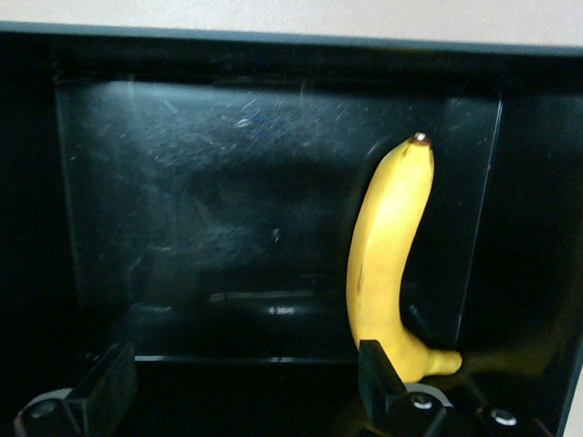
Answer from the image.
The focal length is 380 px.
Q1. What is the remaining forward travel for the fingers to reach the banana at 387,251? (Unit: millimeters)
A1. About 87 mm along the axis.

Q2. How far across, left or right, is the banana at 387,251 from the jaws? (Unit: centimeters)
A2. That's 8.5 cm to the right.

